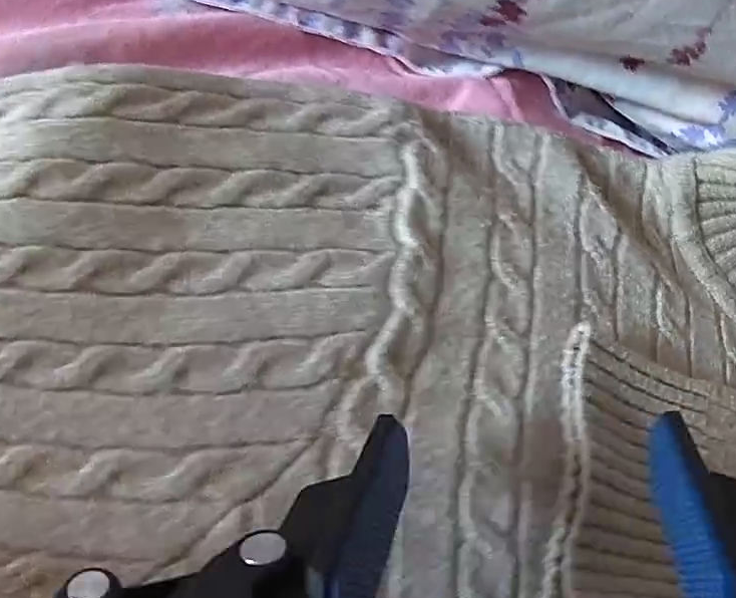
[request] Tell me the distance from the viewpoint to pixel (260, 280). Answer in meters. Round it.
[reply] 0.15 meters.
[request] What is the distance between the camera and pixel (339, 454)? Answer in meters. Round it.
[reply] 0.14 meters.
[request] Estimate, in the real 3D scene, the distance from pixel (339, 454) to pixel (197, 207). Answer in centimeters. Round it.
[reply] 7 centimeters.
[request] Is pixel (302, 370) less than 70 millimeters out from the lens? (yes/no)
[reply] No.
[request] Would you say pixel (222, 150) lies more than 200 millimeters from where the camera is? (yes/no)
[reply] No.
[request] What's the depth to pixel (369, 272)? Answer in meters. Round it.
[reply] 0.16 meters.
